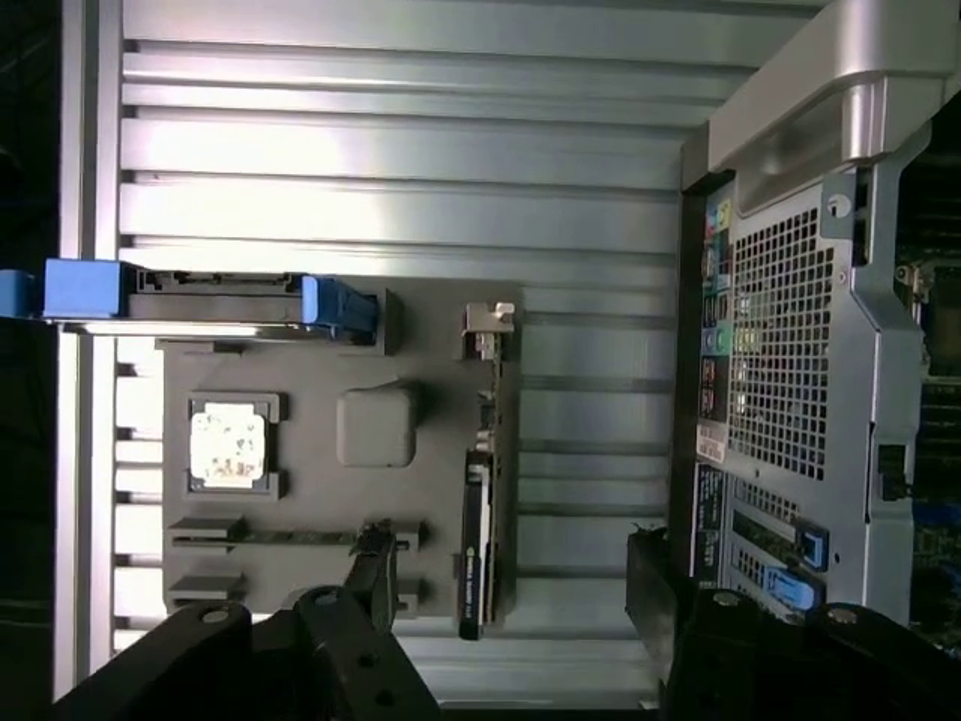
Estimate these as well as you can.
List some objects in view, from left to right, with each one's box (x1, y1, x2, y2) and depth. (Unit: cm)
- black blue computer bracket: [0, 258, 381, 345]; 20.5 cm
- silver computer case: [683, 0, 961, 623]; 22.8 cm

